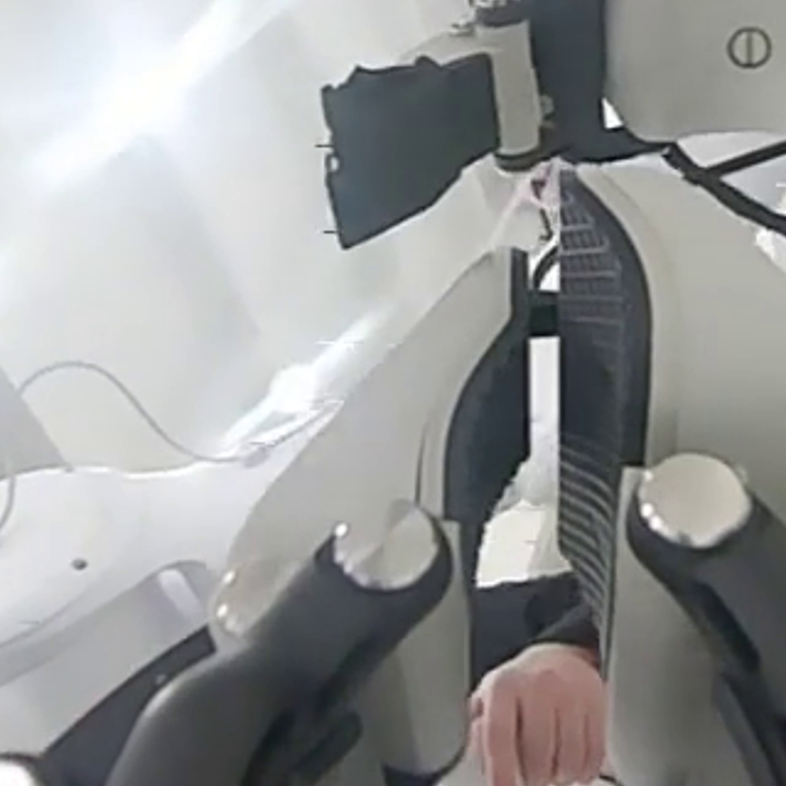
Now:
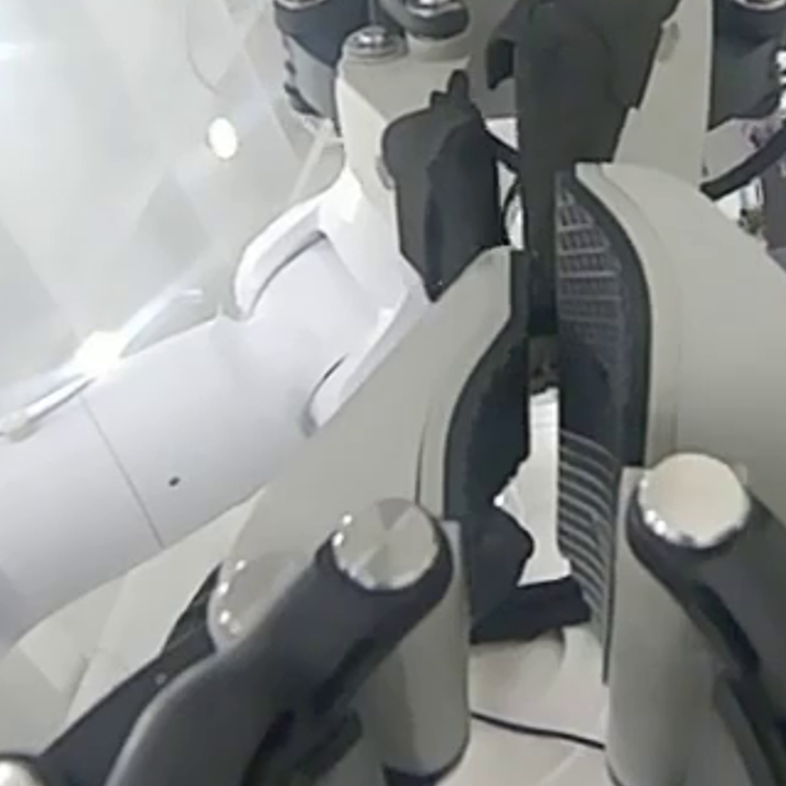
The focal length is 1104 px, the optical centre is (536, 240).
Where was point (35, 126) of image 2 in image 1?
[255, 167]
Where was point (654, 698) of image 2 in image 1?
on the gripper
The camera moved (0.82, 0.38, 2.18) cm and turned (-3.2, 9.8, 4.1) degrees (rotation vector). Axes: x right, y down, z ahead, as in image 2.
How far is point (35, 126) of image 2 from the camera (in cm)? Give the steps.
Match in image 1: (255, 167)
Lens distortion: small
Without the rotation = (255, 167) rotated by (3.2, -9.8, -4.1) degrees = (33, 127)
Parallax in x = 33 - 35 = -2 px, too small to triangulate
Depth by eye ~ 546.5 cm
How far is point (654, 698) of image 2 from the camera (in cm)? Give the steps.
Match in image 1: it moves with the camera, so can't triangulate
Depth by eye ~ 8.8 cm
